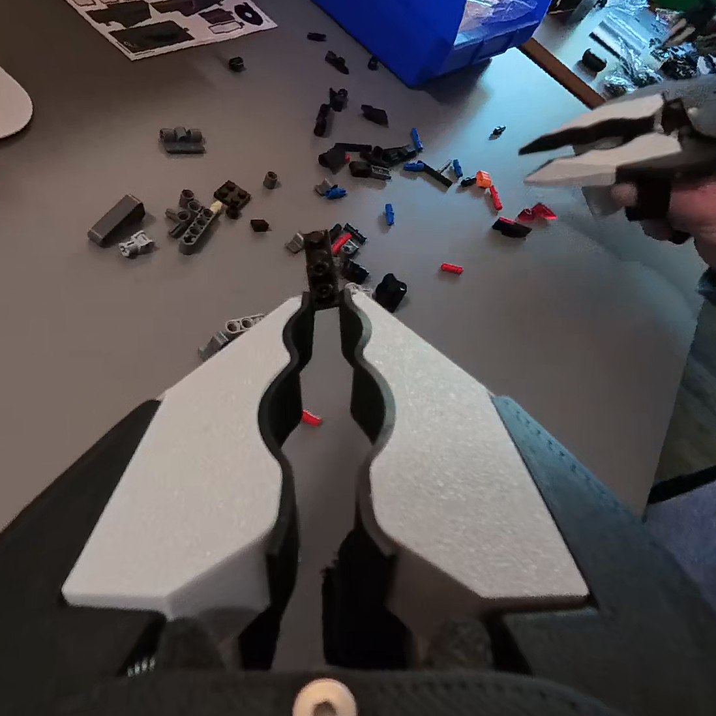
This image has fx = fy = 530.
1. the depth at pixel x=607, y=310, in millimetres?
Close to 418 mm.
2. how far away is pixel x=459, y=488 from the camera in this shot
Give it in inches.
Close to 3.1 in.
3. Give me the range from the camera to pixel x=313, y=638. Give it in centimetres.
Depth: 20.7 cm.
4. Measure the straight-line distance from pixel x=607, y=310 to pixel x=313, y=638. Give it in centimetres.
Estimated: 33.1 cm.
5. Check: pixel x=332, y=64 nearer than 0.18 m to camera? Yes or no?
No.
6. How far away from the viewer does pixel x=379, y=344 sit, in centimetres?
Close to 11.0 cm.
